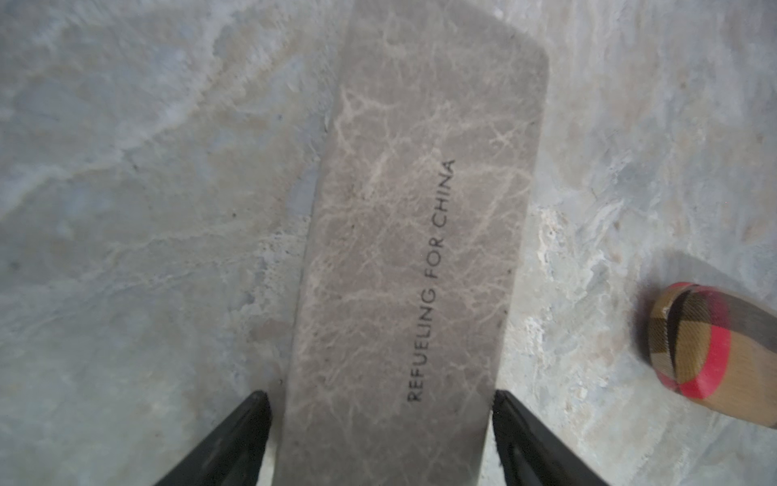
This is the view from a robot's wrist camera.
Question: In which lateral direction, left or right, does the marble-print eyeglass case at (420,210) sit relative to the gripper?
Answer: Should be right.

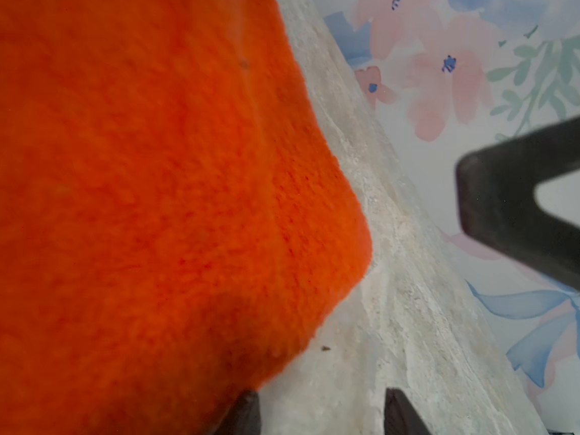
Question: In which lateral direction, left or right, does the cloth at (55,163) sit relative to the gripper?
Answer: Should be left.

